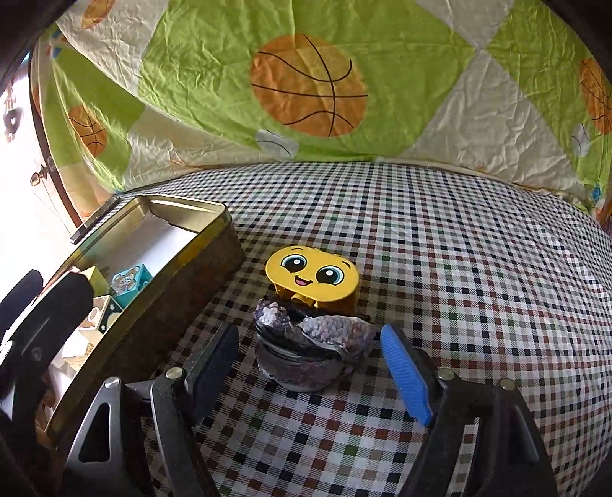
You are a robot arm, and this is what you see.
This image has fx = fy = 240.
nearest to cam (point (x=441, y=181)|point (x=389, y=353)): Point (x=389, y=353)
point (x=183, y=369) distance to camera: 2.8 inches
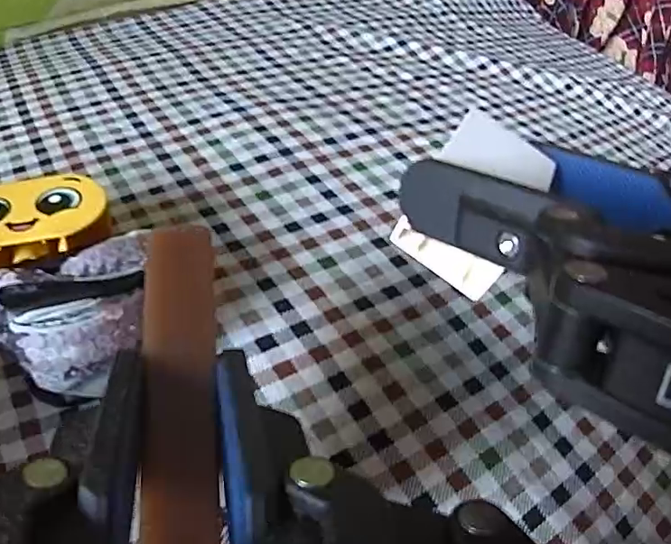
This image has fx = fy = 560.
nearest to cam (point (x=209, y=46)|point (x=642, y=86)): Point (x=209, y=46)
point (x=380, y=505) distance to camera: 3.1 inches
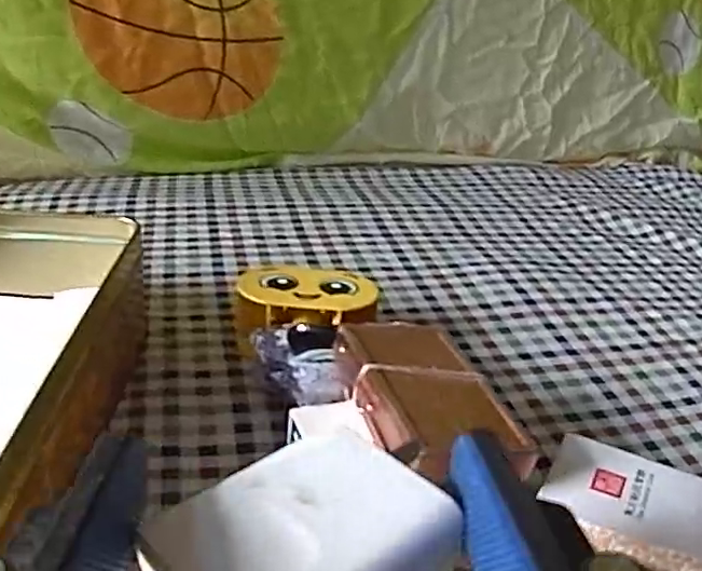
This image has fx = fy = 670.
nearest to cam (point (x=93, y=331)|point (x=545, y=31)): Point (x=93, y=331)
point (x=31, y=228) distance to camera: 11.3 inches
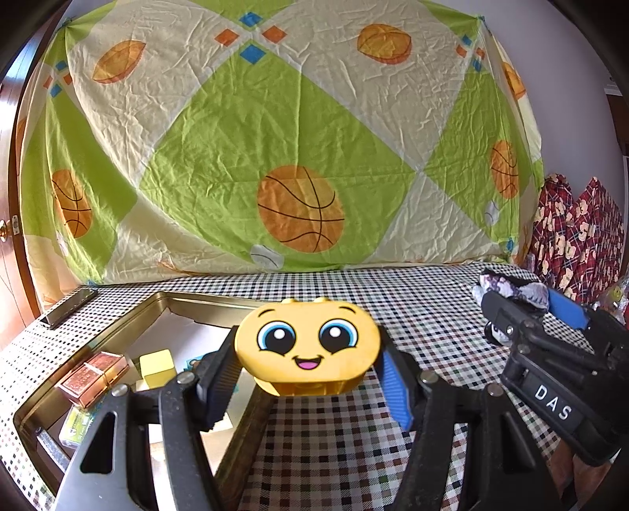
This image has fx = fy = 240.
nearest to cam (point (x=489, y=264)|point (x=264, y=328)): Point (x=264, y=328)
point (x=226, y=142) distance to camera: 13.7 inches
